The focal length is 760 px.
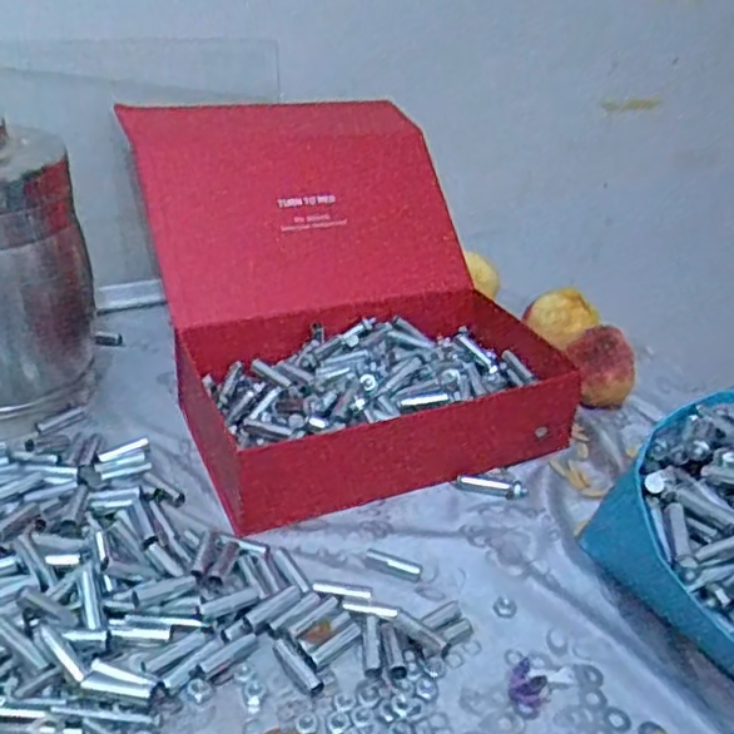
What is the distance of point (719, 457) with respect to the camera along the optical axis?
19.11 inches

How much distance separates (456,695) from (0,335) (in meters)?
0.437

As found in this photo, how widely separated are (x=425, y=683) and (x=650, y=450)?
218 mm

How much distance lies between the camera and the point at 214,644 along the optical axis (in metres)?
0.457

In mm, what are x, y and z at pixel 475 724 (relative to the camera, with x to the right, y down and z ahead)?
(62, 204, 435)

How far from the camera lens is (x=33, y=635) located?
42.7 centimetres

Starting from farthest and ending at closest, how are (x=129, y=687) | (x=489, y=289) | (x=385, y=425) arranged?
(x=489, y=289) > (x=385, y=425) > (x=129, y=687)

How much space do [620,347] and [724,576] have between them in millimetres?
292

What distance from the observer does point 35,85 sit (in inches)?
29.44

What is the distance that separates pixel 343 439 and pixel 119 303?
36.8cm

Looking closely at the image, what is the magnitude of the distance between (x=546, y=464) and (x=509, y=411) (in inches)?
2.28

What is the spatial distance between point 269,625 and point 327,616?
36 mm

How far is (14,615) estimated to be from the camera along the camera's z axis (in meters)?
0.434

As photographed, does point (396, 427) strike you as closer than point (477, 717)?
No

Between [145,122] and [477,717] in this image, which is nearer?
[477,717]

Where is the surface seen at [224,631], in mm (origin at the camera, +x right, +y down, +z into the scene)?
(-86, 161, 463)

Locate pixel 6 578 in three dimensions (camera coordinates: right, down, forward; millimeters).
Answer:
(-218, 128, 460)

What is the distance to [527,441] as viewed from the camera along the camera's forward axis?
0.635m

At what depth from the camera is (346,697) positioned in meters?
0.439

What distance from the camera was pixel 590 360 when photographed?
0.686m

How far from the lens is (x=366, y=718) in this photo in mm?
427

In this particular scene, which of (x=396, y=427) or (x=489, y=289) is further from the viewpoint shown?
(x=489, y=289)

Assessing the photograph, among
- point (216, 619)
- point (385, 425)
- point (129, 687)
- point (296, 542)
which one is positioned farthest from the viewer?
point (385, 425)
